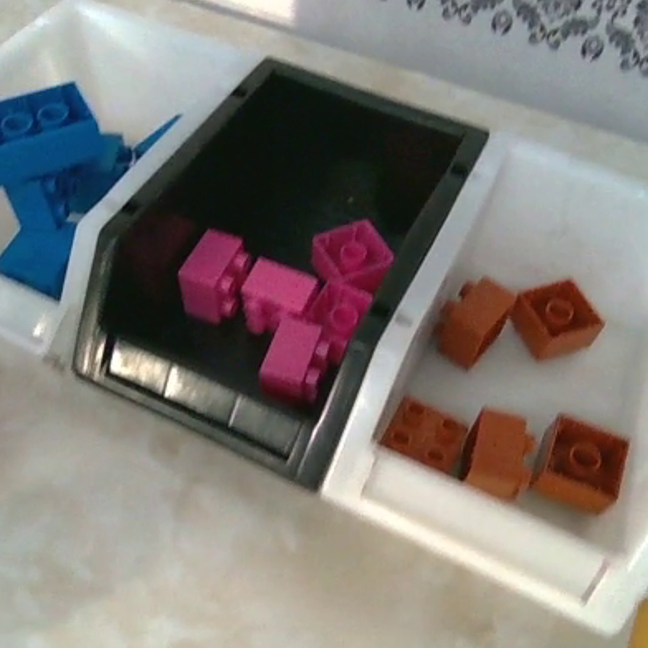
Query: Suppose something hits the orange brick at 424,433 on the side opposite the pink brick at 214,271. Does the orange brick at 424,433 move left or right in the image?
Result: left
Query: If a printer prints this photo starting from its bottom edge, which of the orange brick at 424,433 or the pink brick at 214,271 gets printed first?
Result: the orange brick
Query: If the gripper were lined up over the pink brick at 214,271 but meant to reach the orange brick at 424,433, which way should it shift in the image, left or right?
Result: right
